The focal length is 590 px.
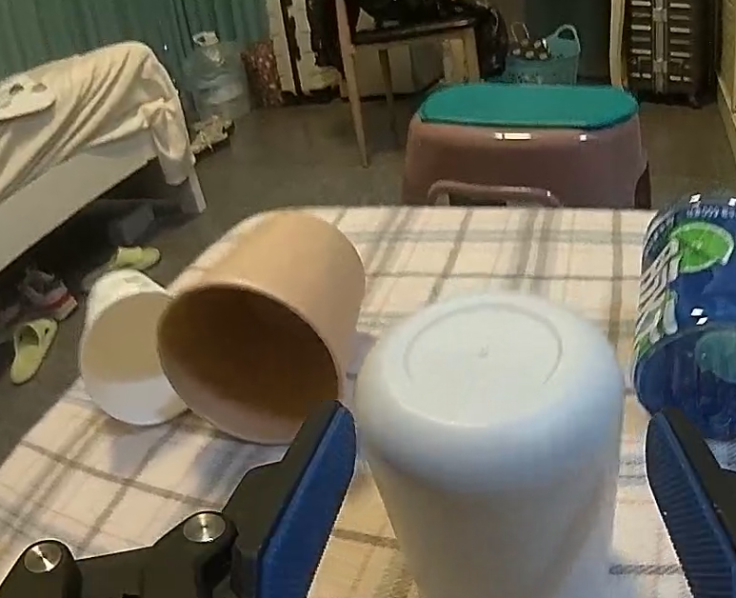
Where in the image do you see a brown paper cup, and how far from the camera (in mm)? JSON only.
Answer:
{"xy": [260, 340], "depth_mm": 319}

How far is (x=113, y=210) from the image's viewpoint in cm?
185.8

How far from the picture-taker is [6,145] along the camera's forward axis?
3.938 feet

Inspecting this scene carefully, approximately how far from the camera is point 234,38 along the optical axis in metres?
3.233

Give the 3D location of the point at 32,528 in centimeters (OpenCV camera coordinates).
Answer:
(-17.6, 11.5, 24.7)

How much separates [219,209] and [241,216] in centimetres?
12.4

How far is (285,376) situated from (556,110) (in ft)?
1.908

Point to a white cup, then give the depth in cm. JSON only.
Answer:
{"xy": [497, 464], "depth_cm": 11.9}

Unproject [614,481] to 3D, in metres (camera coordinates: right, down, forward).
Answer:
(0.063, 0.049, 0.139)

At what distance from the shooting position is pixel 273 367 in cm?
30.9

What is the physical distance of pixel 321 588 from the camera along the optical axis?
0.202m

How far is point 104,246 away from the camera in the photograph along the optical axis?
1.765 metres

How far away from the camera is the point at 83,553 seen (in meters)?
0.231

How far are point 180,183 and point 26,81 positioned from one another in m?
0.594

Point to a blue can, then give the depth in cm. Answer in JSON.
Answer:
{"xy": [711, 327], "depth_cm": 18.2}

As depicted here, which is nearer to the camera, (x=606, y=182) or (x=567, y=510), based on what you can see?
(x=567, y=510)

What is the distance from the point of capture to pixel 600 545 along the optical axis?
0.148m

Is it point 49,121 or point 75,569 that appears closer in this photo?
point 75,569

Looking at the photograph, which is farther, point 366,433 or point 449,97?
point 449,97

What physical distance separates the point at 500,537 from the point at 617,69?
90.10 inches
